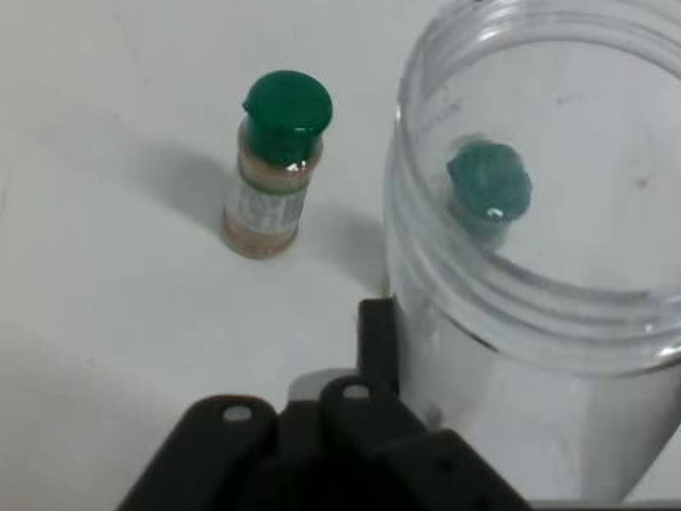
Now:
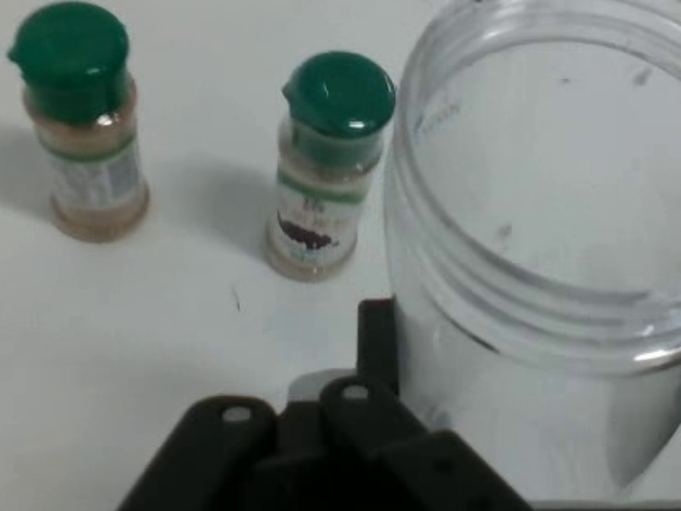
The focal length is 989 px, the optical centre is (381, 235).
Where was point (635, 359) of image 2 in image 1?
moved
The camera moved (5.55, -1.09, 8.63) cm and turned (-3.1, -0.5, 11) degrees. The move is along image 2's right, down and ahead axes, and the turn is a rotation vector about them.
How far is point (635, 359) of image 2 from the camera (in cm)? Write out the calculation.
Same point in image 1: it moved, so can't triangulate
Depth by eye ≈ 15.0 cm
